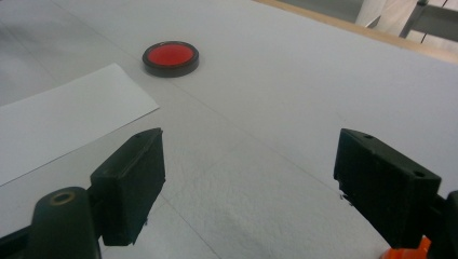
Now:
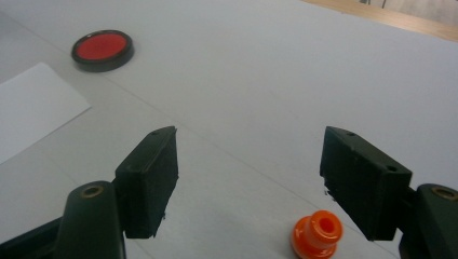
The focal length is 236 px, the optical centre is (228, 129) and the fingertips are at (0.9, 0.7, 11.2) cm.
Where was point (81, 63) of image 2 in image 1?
[151, 67]
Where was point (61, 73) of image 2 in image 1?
[131, 75]
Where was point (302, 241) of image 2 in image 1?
out of view
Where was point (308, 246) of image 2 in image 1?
out of view
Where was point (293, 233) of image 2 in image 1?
out of view
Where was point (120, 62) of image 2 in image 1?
[187, 70]
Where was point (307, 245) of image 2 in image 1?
out of view
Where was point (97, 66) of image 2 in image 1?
[166, 71]
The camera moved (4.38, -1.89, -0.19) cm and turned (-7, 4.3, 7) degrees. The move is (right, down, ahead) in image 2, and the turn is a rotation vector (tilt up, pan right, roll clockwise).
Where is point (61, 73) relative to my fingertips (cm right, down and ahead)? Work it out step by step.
In image 1: (131, 75)
Lens distortion: small
With the camera's turn undone = (131, 75) rotated by (7, -4.3, -7) degrees = (98, 56)
Parallax in x = 98 − 61 = 37 px
Pixels from centre = 98 − 228 = -130 px
Depth = (focal length × move right − pixels from centre × move ahead) / parallax = (236 × 4.38 − (-130) × (-0.19)) / 37 = (1033.68 − 24.7) / 37 = 1008.98 / 37 = 27.3 cm
Right of the camera ≈ -19.6 cm
Down from the camera ≈ -6.5 cm
Offset = (right, down, depth) − fingertips = (-19.6, -6.5, 27.3) − (0.9, 0.7, 11.2) = (-20.5, -7.2, 16.1) cm
Between the fingers? no
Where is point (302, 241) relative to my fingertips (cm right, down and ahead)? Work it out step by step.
In image 1: out of view, so can't triangulate
Depth ≈ 13.9 cm
Right of the camera = (x − centre x) × depth / focal length = (302 − 228) × 13.9 / 236 = 4.4 cm
Down from the camera = (y − centre y) × depth / focal length = (241 − 129) × 13.9 / 236 = 6.6 cm
Offset = (right, down, depth) − fingertips = (4.4, 6.6, 13.9) − (0.9, 0.7, 11.2) = (3.5, 5.9, 2.7) cm
Between the fingers? no
